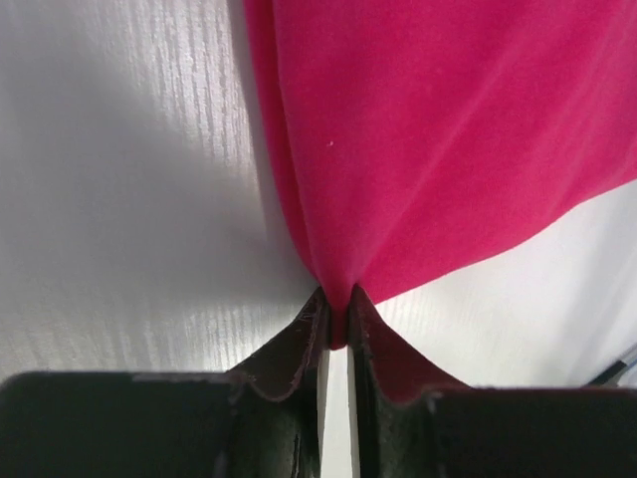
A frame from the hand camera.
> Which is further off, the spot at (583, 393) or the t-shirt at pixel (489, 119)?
t-shirt at pixel (489, 119)
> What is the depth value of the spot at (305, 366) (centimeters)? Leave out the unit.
8.0
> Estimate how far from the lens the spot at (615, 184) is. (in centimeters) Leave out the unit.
21.0
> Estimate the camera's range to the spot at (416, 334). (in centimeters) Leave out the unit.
20.3
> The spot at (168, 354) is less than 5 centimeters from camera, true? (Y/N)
N
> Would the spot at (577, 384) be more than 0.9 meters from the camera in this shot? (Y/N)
N
